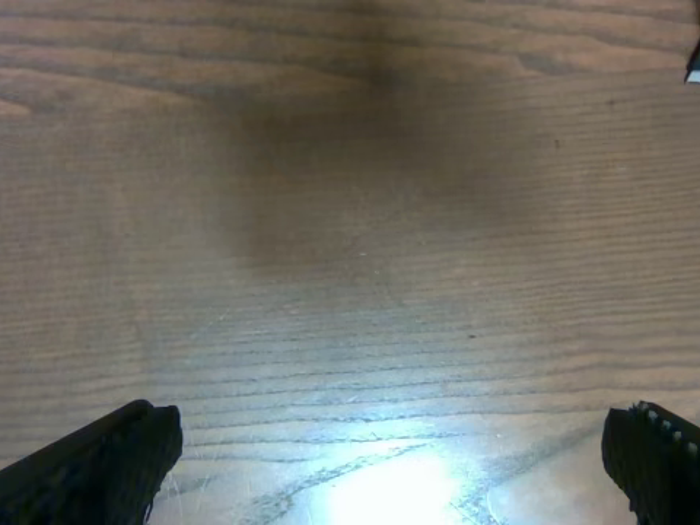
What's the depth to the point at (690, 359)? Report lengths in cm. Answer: 23.7 cm
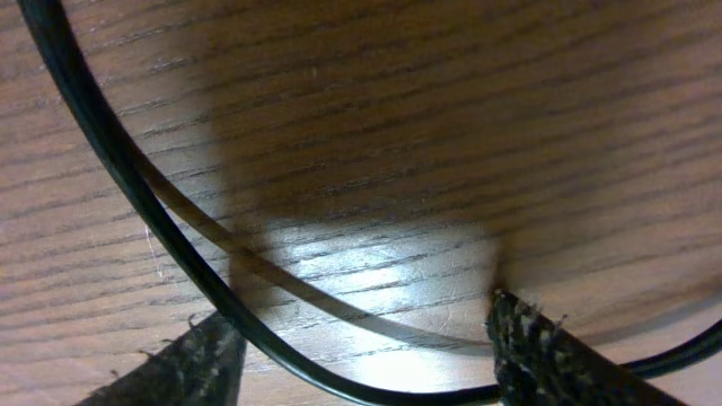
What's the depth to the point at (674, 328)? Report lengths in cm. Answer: 9.8 cm
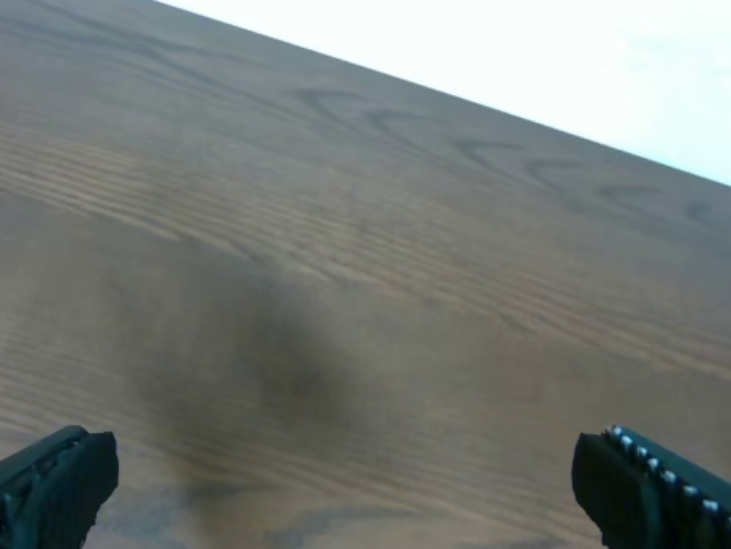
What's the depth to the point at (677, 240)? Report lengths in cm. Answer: 64.9 cm
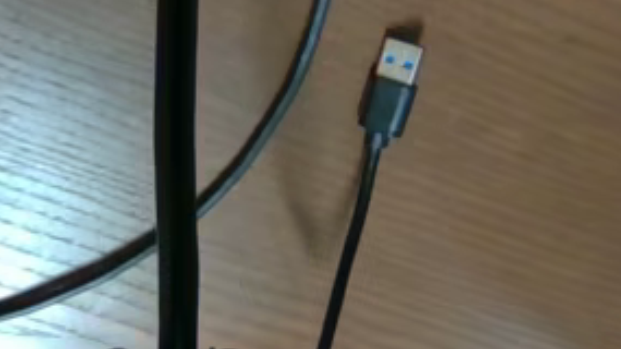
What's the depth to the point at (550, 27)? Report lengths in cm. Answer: 24.5 cm
